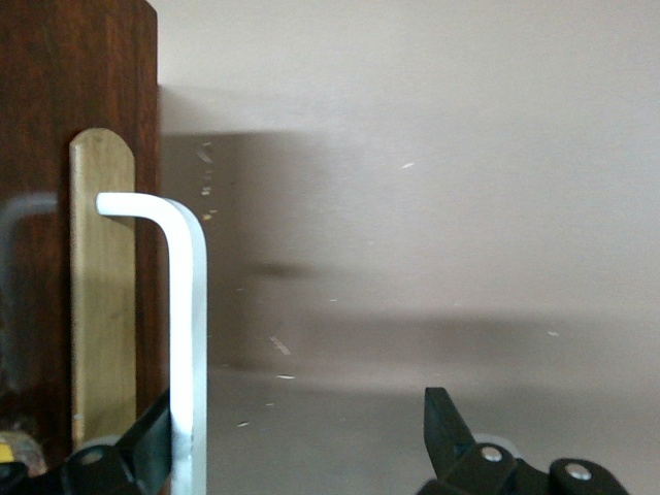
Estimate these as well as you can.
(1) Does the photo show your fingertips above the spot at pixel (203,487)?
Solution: Yes.
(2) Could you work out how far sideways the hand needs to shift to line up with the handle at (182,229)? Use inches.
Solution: 1.5 inches to the left, more or less.
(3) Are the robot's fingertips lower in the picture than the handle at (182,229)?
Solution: Yes.
